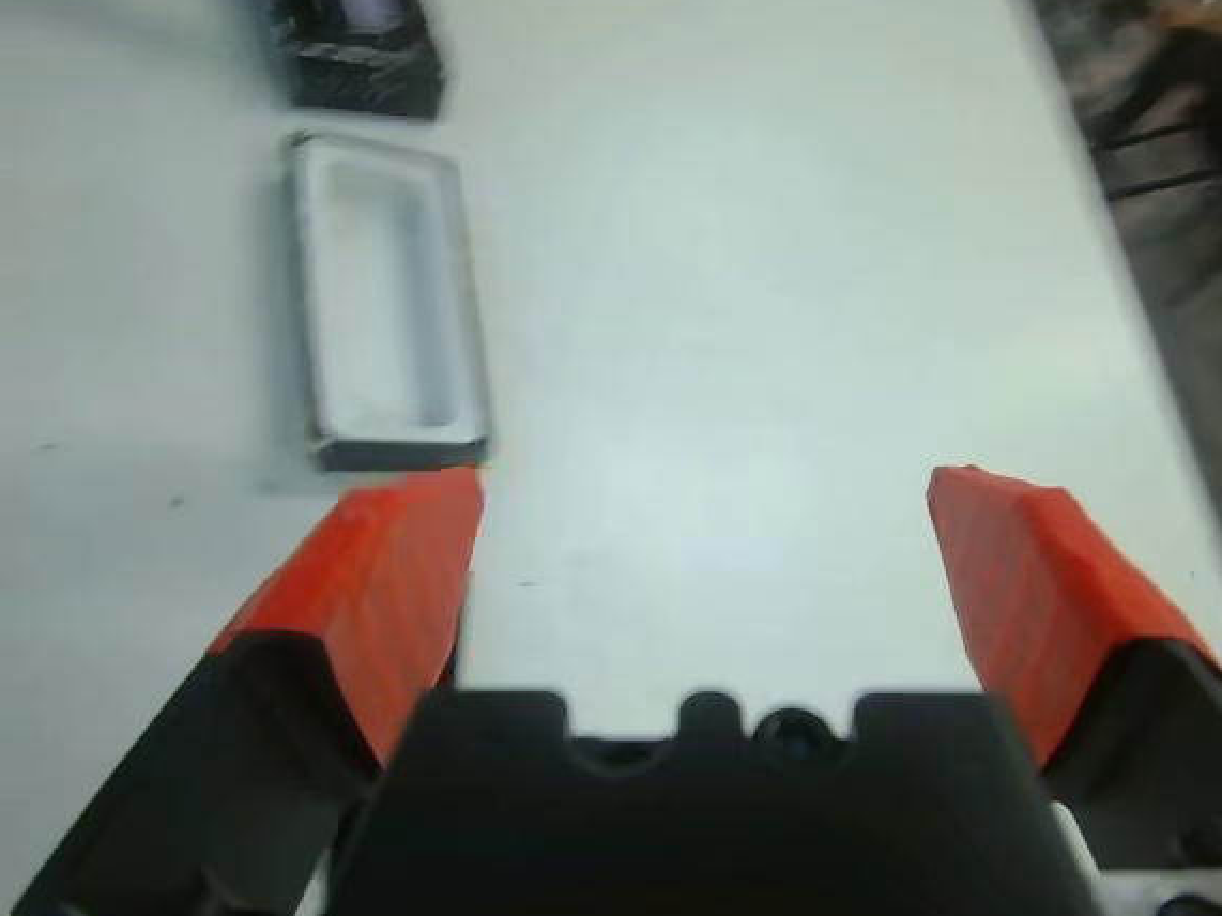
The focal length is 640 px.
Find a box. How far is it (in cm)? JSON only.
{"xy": [386, 300], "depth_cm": 20.7}
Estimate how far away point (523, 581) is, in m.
0.21
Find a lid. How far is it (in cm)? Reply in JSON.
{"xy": [356, 41], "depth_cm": 20.7}
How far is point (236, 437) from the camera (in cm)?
18.1
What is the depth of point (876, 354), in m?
0.36
